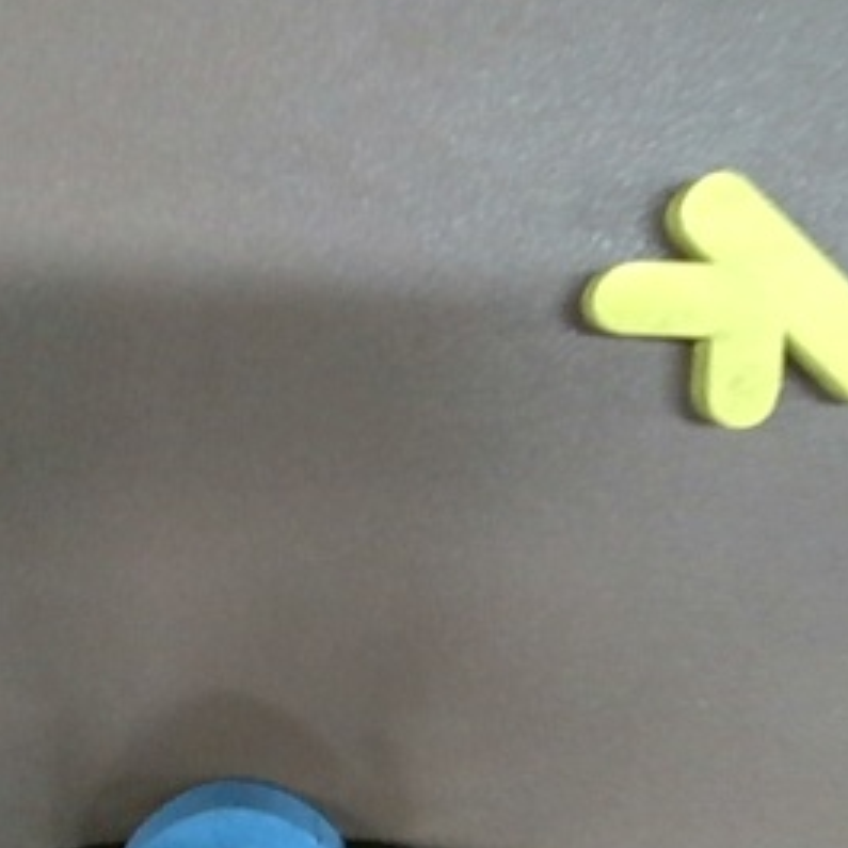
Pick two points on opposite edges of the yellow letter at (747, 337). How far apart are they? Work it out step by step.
Physical span ≈ 2.1 cm
Endpoints: (689, 399), (826, 255)
Span in the image = √((826 − 689)² + (399 − 255)²) = 199 px
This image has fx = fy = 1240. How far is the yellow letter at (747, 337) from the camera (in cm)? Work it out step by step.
Distance = focal length × physical span ÷ span in the image = 1240 × 2.1 ÷ 199 = 13.1 cm
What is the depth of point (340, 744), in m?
0.152
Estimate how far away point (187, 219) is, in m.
0.144
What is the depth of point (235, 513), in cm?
14.9
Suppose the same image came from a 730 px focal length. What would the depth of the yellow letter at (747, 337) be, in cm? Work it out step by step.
Distance = focal length × physical span ÷ span in the image = 730 × 2.1 ÷ 199 = 7.7 cm
